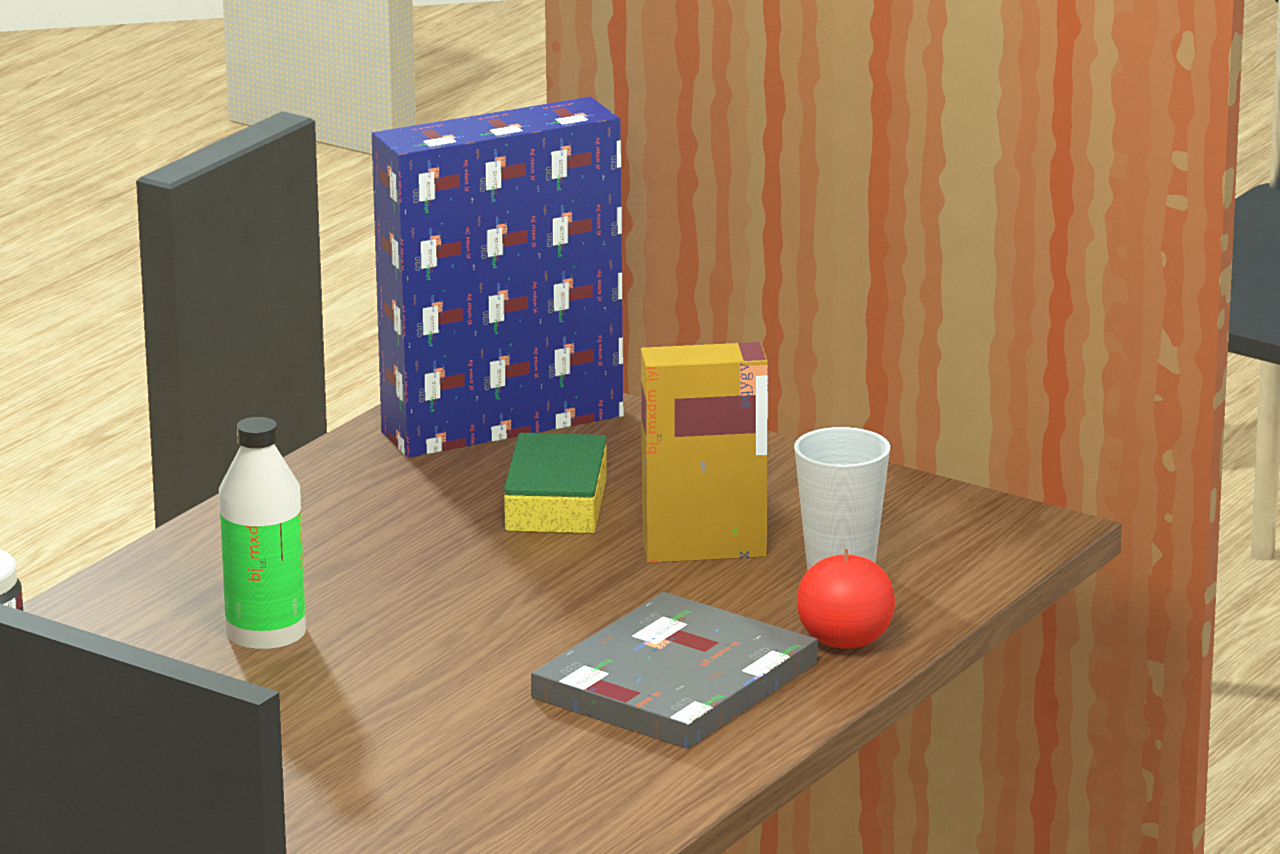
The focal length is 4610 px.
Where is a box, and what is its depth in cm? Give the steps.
Location: (498, 274)
Endpoints: (495, 112), (506, 438)
Size in pixels = √((506 − 495)² + (438 − 112)²) = 326 px
True size ≈ 27.9 cm
Distance = focal length × true size ÷ size in pixels = 4610 × 27.9 ÷ 326 = 394.5 cm
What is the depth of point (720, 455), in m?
3.636
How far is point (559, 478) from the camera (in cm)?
372.4
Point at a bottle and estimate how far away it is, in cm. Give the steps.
Location: (261, 542)
Endpoints: (256, 417), (266, 648)
Size in pixels = √((266 − 256)² + (648 − 417)²) = 231 px
True size ≈ 18.1 cm
Distance = focal length × true size ÷ size in pixels = 4610 × 18.1 ÷ 231 = 361.2 cm
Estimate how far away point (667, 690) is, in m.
3.418
